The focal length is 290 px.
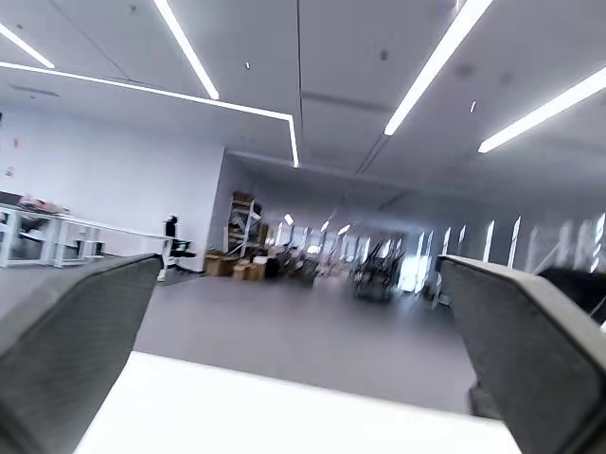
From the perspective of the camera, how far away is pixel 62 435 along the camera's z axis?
0.178 ft

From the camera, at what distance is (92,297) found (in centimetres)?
6.2

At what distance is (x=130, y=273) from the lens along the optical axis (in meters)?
0.076

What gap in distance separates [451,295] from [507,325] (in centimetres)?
2.6

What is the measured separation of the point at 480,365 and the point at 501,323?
0.016 metres

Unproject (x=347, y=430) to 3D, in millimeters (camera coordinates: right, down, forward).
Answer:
(53, 224, 344)

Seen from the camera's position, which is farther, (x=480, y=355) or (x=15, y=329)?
(x=480, y=355)

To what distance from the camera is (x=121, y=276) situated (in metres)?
0.073

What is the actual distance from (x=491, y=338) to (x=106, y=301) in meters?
0.092

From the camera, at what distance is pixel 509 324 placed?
64 mm

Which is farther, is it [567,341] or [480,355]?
[480,355]

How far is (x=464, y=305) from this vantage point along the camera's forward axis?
8.2 centimetres

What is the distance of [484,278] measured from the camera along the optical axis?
0.238 ft

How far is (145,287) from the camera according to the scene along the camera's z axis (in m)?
0.085

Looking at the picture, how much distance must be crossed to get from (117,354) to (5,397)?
0.030m

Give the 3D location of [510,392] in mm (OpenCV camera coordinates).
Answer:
(47, 34, 64)

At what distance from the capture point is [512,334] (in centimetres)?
6.3

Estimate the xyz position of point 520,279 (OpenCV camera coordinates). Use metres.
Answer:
(0.048, 0.008, 0.063)

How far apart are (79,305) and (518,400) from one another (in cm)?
9.4
